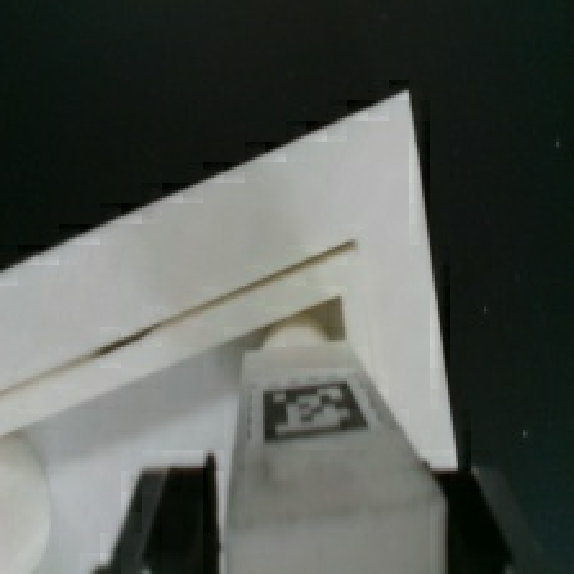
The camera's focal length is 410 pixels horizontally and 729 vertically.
Query: Is the point at 171,299 further away from the camera than the point at 480,240? (yes/no)
Result: No.
Query: Give me the depth of the point at 467,119. Use inches. Leave out the unit.
Result: 5.7
Query: What's the camera depth reading for the point at 204,212, in inches? Leave out the unit.
Result: 4.9
Query: Depth estimate for the point at 47,312, please. Use inches. Leave out the unit.
Result: 5.1
Query: How far back from the lens is the point at 459,140, in inches? Leave out the unit.
Result: 5.7
Query: Measure how far the point at 467,119 and the point at 55,528 are from each other. Use inches. Leave out the unit.
Result: 6.9
Query: The point at 55,528 is how far from the camera, in inches? Leave out the unit.
Result: 6.2
